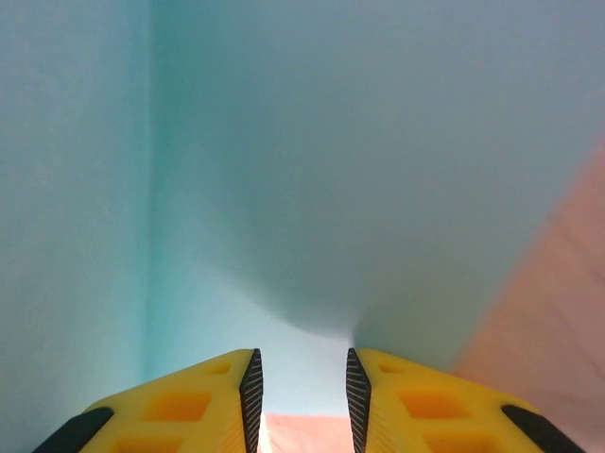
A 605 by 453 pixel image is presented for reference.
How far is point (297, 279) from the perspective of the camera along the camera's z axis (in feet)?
0.324

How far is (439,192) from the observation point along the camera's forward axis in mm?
69

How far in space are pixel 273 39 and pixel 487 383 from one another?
0.085 meters

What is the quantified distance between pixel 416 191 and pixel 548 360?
4.0cm

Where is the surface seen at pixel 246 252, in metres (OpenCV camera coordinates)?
(-0.015, 0.007, 0.106)

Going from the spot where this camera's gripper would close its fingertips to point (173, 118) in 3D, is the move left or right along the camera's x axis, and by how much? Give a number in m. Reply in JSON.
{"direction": "left", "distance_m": 0.036}

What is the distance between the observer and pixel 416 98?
65 millimetres

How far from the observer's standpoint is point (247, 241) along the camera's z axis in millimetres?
104

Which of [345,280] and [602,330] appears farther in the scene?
[345,280]

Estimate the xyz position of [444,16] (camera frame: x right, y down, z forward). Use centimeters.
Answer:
(2.3, -3.3, 5.8)

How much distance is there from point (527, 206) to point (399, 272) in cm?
2.8

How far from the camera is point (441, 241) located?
72 millimetres

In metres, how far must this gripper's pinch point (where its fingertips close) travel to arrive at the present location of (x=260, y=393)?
0.013

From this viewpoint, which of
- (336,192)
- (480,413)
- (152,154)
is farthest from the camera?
(152,154)

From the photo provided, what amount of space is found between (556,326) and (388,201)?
0.123ft

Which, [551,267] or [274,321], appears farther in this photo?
[274,321]

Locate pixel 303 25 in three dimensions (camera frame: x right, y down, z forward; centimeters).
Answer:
(0.1, -4.0, 7.2)

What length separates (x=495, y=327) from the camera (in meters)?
0.072

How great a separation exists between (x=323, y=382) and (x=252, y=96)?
0.081m

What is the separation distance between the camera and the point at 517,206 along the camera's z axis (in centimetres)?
6.2

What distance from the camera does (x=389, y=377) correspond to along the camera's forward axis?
7.3 centimetres

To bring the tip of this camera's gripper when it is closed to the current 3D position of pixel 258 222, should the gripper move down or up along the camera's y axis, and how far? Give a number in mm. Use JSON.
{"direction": "up", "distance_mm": 37}

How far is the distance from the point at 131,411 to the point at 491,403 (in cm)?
6.2

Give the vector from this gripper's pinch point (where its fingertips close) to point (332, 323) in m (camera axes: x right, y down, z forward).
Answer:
(0.007, -0.010, 0.004)

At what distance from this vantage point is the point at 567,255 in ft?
0.199

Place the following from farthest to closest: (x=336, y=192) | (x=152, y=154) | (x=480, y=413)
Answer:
(x=152, y=154) > (x=336, y=192) > (x=480, y=413)
